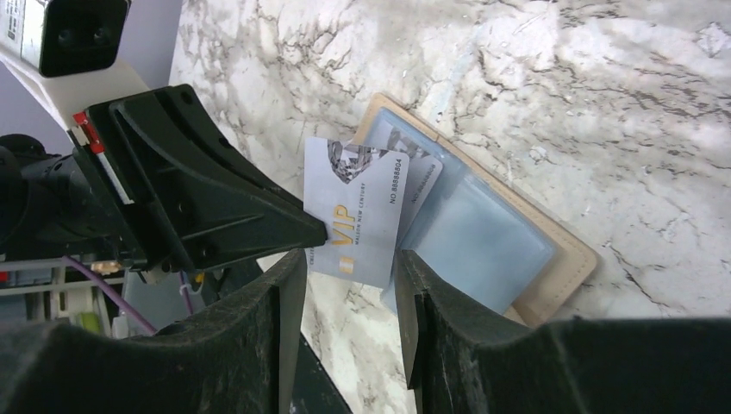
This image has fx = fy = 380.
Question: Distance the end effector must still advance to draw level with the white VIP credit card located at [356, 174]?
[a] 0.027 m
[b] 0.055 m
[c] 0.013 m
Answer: [b] 0.055 m

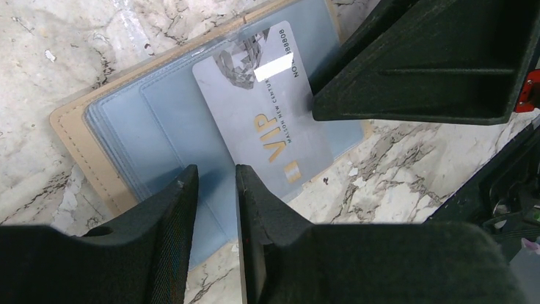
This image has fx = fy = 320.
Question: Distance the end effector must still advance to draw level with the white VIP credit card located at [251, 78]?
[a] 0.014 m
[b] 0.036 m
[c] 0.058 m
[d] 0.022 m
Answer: [b] 0.036 m

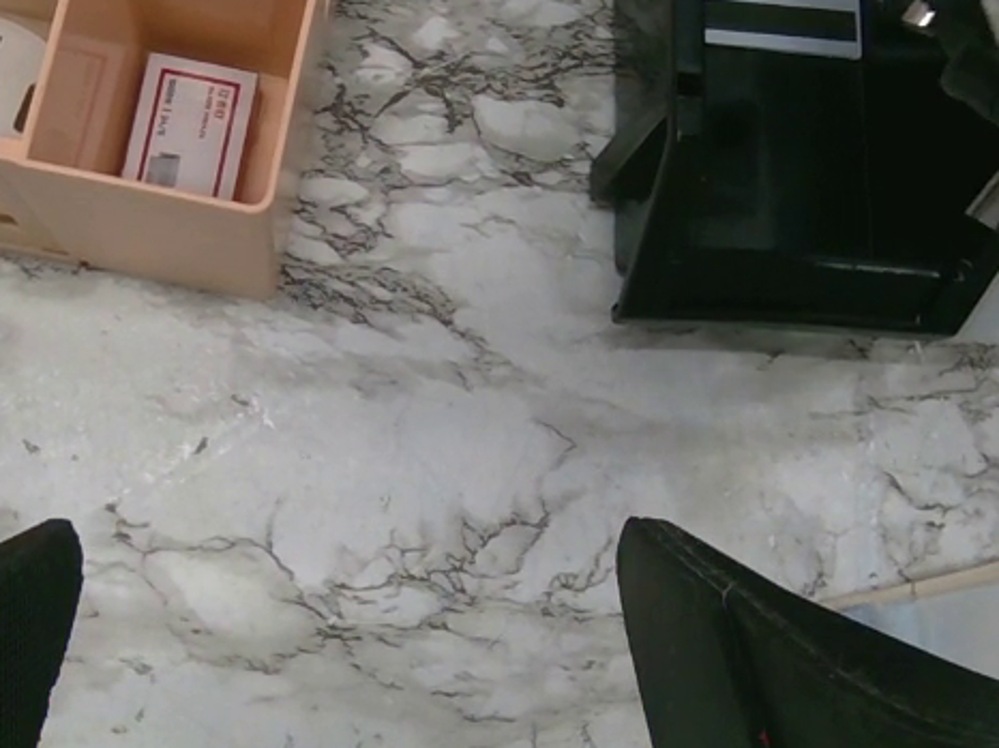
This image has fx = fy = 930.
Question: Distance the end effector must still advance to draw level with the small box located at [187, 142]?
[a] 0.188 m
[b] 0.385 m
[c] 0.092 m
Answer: [a] 0.188 m

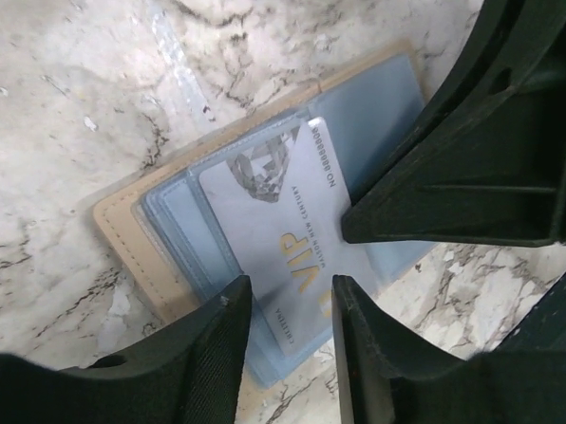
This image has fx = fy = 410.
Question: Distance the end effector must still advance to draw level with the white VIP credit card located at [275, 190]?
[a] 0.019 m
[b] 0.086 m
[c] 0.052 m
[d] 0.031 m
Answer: [d] 0.031 m

